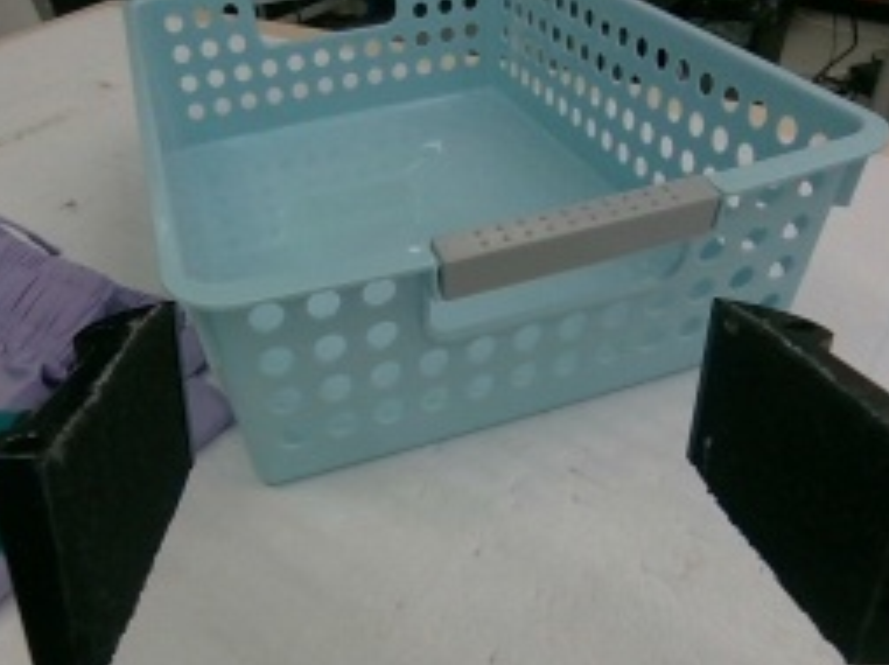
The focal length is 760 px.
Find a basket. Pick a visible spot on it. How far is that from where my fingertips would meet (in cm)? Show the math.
Where the fingertips would meet: at (440, 435), depth ≈ 11.2 cm
Basket: at (470, 187), depth ≈ 37.1 cm
Forward = object depth - fingertip depth = 37.1 - 11.2 = 25.9 cm
Right of the fingertips ≈ 3.5 cm
Down from the fingertips ≈ -10.6 cm
Distance = sqrt(forward^2 + right^2 + down^2) = sqrt(25.9^2 + 3.5^2 + (-10.6)^2) = 28.2 cm
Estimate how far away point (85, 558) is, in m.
0.08
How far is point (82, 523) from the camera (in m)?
0.08
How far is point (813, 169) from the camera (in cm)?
21.1
